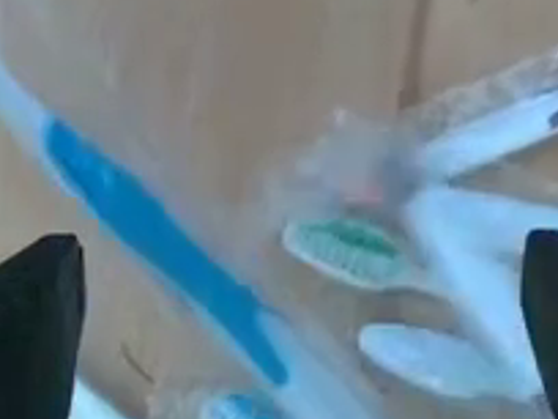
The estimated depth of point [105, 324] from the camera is twenty-four centimetres.
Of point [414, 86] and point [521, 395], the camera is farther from point [414, 86].
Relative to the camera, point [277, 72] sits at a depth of twenty-five centimetres.
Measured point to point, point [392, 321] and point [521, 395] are three centimetres apart.
